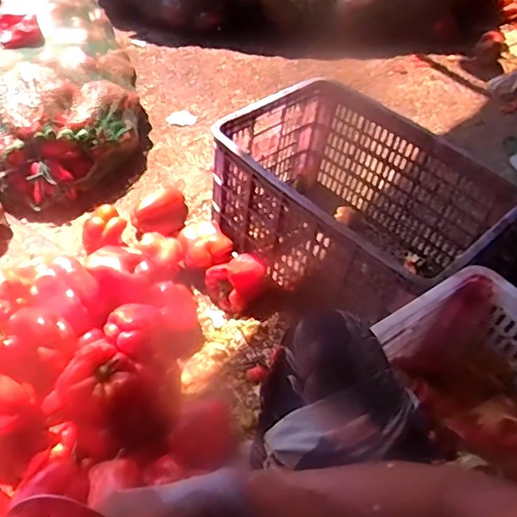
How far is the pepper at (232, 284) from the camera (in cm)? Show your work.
Endpoints: (213, 302), (258, 258)
Actual span: about 13.0 cm
Span in pixels = sqrt((258 - 213)^2 + (302 - 258)^2) = 63 px
Focal length: about 530 px
Distance from the camera = focal length * actual span / span in pixels = 530 * 13.0 / 63 = 109.4 cm
